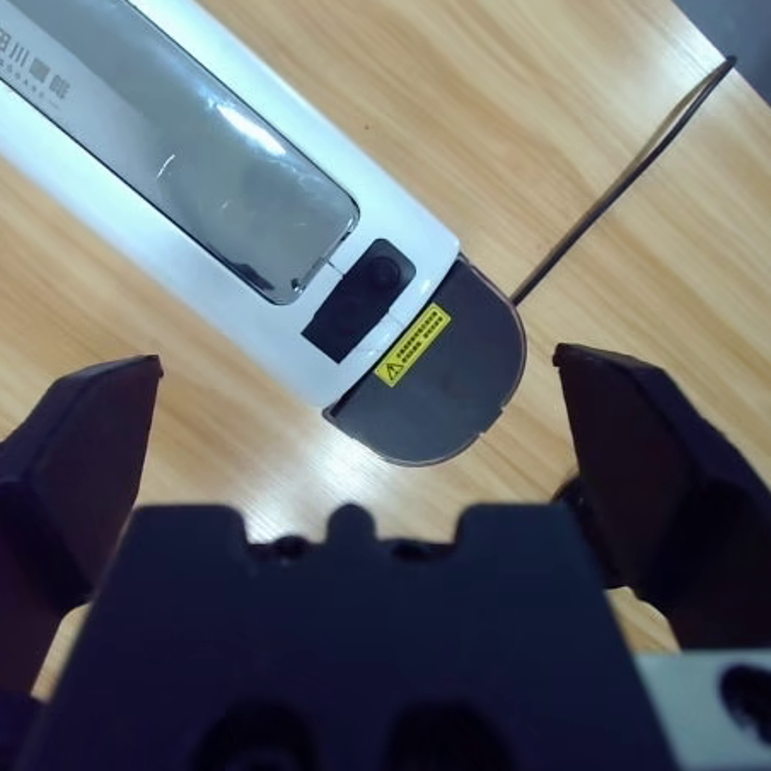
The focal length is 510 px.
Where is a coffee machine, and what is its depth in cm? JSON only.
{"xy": [217, 208], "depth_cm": 18.4}
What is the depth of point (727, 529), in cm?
7.1
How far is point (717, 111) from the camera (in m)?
0.413
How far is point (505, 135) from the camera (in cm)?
40.4
